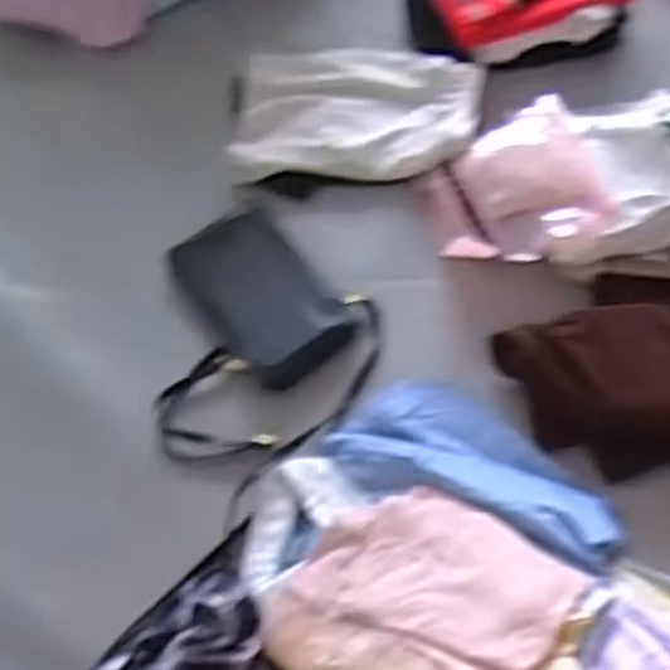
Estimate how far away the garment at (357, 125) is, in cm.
100.5
